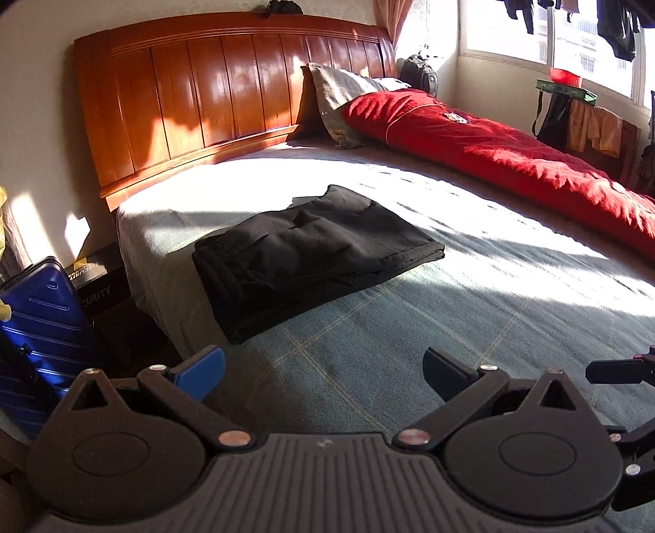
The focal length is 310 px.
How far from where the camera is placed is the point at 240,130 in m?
0.945

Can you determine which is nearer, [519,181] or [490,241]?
[490,241]

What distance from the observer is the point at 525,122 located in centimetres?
175.1

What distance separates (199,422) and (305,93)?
4.062 ft

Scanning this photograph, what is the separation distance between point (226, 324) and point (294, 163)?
63.1 cm

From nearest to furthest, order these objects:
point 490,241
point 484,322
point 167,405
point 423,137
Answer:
point 167,405 < point 484,322 < point 490,241 < point 423,137

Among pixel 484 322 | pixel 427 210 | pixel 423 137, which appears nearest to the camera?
pixel 484 322

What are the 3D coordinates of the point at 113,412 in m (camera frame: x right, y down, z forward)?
(-0.055, 0.035, 0.060)

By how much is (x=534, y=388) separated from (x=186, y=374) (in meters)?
0.115

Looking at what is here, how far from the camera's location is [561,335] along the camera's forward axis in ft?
1.034

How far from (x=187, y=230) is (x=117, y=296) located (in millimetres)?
483

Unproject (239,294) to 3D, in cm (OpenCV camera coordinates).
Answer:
(-9.9, 2.0, 35.0)

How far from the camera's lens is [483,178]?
2.400 feet

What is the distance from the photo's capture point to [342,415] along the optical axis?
0.267 metres

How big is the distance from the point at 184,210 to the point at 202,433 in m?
0.646

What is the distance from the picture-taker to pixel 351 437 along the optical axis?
0.201 ft

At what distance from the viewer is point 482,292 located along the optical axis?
15.35 inches

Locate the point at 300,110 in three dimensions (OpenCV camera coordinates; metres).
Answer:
(-0.093, -0.649, 1.067)

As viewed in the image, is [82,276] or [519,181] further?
[82,276]

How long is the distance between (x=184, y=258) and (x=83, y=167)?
2.265 feet

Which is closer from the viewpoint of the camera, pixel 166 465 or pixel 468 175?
pixel 166 465

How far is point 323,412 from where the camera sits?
0.272m

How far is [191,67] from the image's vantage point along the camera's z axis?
0.729 metres
